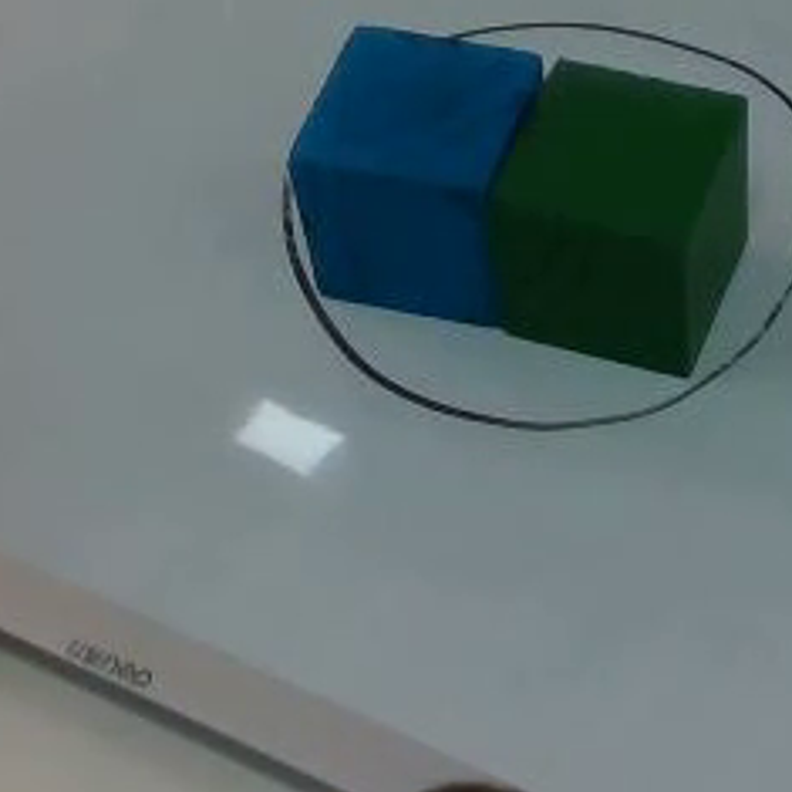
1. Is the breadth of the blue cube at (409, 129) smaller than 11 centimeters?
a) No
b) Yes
b)
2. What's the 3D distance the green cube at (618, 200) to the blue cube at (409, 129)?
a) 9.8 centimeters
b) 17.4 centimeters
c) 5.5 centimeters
c)
